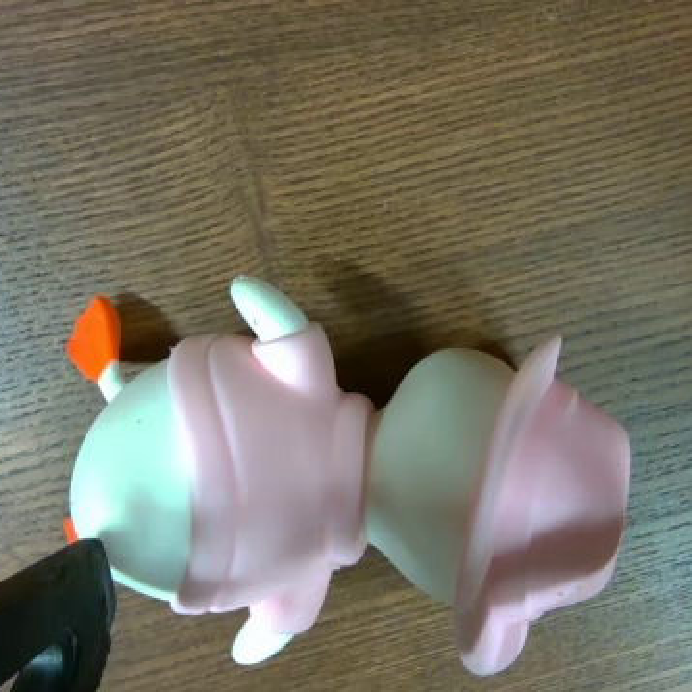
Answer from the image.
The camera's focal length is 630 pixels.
<question>What's the approach distance from the fingertips to the pink-and-white toy at <247, 471>?</question>
<answer>Roughly 17 millimetres</answer>
<question>Give the horizontal offset in the image from the fingertips to the pink-and-white toy at <247, 471>.</question>
<answer>Left: 31 millimetres</answer>
